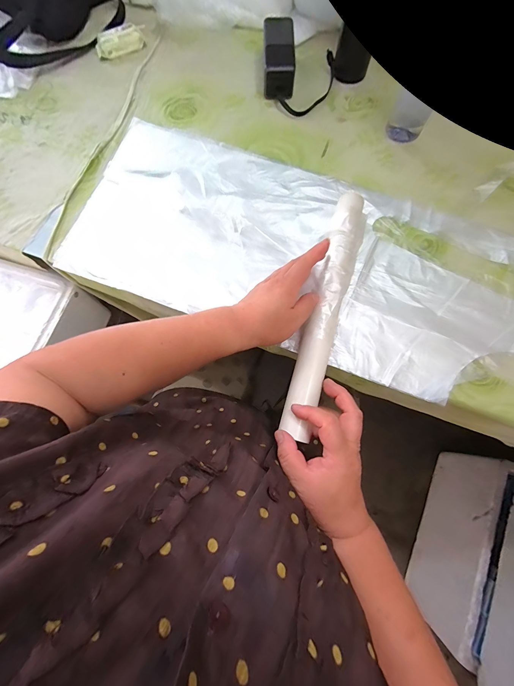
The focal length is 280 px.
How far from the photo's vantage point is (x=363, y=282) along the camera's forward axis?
419 millimetres

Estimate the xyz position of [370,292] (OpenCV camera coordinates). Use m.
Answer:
(0.167, -0.074, 0.415)

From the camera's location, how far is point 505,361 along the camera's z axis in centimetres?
37.9

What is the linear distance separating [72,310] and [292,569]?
540 mm

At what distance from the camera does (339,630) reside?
0.602ft

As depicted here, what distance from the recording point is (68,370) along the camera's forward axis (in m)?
0.266

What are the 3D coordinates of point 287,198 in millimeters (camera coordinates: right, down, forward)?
(51, -238, 463)

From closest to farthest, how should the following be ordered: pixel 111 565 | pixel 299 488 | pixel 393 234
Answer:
pixel 111 565, pixel 299 488, pixel 393 234

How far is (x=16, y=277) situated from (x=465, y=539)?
1.149m

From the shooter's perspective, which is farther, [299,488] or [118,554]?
[299,488]

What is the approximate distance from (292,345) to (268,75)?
474mm

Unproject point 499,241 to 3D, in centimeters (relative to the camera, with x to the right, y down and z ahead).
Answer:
(36.4, -15.3, 42.2)

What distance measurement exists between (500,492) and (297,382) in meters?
0.693

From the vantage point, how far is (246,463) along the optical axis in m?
0.275

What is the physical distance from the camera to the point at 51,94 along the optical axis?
21.11 inches

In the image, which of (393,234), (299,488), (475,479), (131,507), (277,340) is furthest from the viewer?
(475,479)

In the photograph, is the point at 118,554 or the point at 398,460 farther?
the point at 398,460

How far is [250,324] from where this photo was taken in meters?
0.325

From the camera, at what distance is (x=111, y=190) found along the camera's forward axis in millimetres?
466

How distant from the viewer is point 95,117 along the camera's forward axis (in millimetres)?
512

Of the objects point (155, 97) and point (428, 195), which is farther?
point (155, 97)

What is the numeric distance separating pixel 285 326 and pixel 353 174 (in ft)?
1.062

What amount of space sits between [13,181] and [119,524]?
61.1cm
